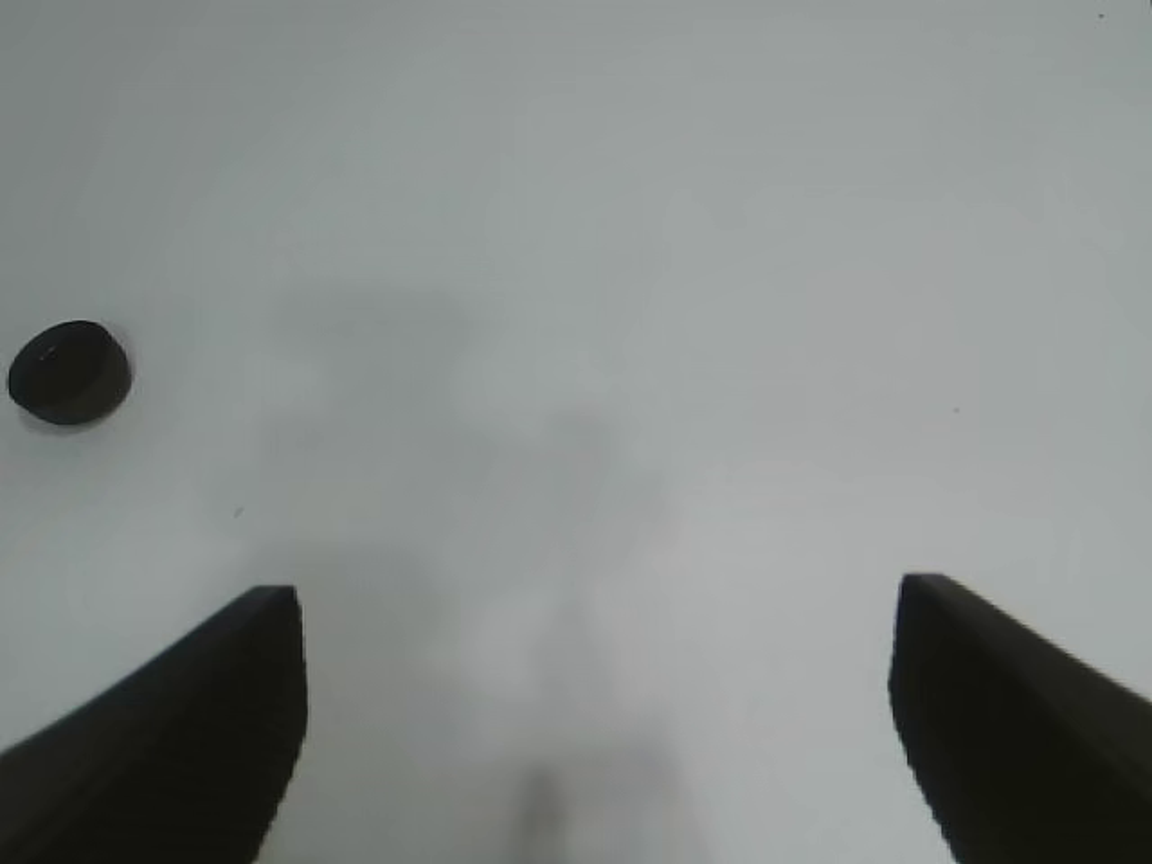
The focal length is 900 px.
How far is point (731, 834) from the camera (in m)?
0.30
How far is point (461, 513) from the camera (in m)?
0.37
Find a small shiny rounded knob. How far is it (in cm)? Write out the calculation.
Position in the image: (69, 377)
Endpoints: (34, 338), (109, 413)
Apparent size = √((109 - 34)² + (413 - 338)²) = 106 px
Physical size ≈ 4.6 cm
Depth = focal length × physical size / apparent size = 900 × 4.6 / 106 = 39.1 cm
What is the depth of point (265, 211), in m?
0.46
